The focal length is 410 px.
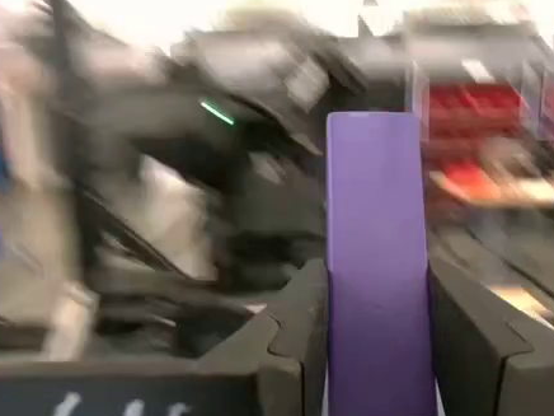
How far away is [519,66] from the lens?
317.9cm

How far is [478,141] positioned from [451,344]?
3.694m

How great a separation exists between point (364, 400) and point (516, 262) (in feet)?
11.141

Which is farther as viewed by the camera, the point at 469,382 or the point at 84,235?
the point at 84,235

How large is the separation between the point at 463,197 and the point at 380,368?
236.8 cm

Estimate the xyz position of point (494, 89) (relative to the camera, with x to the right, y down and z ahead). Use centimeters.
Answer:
(183.5, -99.7, 323.1)

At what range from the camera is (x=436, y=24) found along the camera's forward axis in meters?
3.257

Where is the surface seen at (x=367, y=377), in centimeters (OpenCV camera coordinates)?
(1.9, 3.5, 8.4)

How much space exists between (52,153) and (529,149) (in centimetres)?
249.0

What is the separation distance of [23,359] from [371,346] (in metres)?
0.704

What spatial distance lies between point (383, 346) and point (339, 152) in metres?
0.046

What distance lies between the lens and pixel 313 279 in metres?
0.089

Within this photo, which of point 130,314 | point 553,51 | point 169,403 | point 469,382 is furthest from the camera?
point 553,51

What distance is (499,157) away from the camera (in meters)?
2.320

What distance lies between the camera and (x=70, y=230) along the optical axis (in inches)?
23.48

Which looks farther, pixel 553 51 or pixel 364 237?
pixel 553 51

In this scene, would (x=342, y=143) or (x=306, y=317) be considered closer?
(x=306, y=317)

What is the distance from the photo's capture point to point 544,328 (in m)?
0.062

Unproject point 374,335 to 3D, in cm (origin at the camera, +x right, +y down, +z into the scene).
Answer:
(2.1, 2.7, 8.6)

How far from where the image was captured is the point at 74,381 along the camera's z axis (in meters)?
0.037

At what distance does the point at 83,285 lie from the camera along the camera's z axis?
0.611 meters

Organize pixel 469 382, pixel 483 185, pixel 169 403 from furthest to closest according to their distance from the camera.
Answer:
pixel 483 185 > pixel 469 382 > pixel 169 403

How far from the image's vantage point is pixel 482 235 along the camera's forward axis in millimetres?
2575
